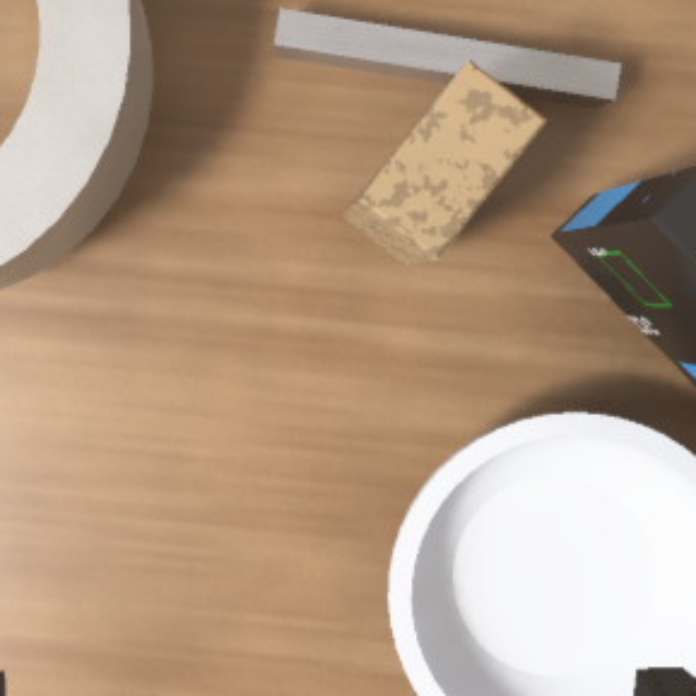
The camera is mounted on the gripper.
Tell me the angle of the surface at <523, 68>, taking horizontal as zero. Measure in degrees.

0

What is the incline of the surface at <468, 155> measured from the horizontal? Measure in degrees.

0

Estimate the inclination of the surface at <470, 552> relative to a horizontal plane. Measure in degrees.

1

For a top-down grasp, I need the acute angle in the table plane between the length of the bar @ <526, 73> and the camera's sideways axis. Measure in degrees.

10

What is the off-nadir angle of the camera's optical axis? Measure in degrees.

5

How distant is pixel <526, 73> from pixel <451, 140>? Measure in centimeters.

5

